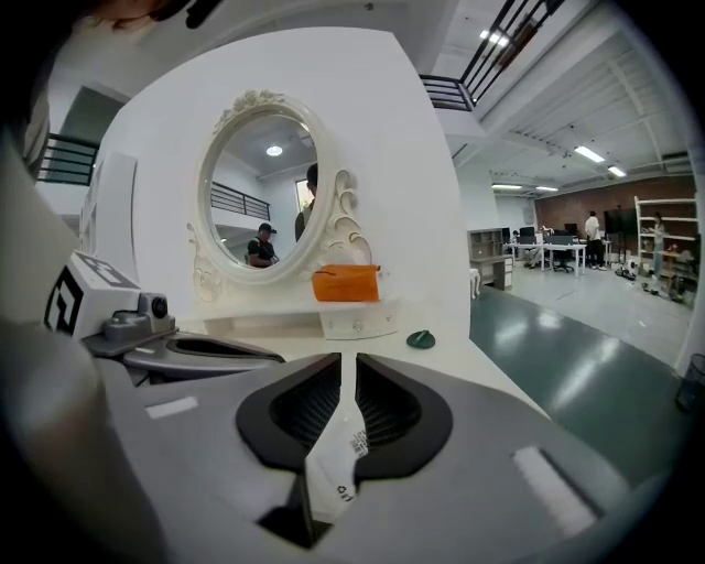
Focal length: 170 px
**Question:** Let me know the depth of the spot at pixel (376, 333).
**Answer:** Approximately 35.0 cm.

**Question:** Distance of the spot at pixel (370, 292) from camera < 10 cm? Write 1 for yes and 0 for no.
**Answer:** 0

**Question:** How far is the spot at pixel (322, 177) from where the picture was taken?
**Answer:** Approximately 40.6 cm.

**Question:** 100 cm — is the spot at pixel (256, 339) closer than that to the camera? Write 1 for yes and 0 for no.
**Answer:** 1

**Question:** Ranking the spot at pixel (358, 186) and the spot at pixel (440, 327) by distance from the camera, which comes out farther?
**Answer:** The spot at pixel (358, 186).

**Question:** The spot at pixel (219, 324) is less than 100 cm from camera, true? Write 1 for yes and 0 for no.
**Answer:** 1

